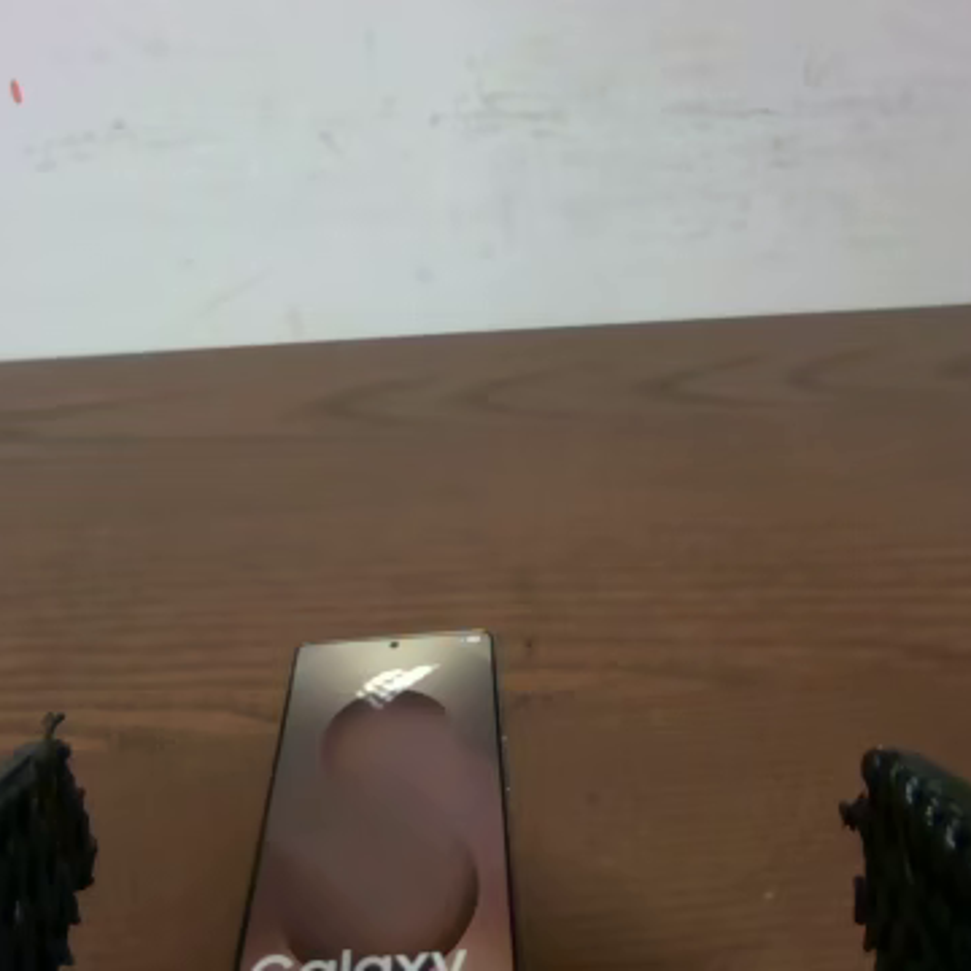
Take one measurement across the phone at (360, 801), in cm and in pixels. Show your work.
Real size ≈ 7.6 cm
Endpoints: (268, 801), (503, 801)
Apparent size = 503 - 268 = 235 px
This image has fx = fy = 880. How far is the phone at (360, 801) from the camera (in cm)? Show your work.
Depth = focal length * real size / apparent size = 880 * 7.6 / 235 = 28.5 cm
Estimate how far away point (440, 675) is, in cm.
33.1
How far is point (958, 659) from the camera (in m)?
0.34
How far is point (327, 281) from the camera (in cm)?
58.5
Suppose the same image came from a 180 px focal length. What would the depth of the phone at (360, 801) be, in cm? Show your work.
Depth = focal length * real size / apparent size = 180 * 7.6 / 235 = 5.8 cm
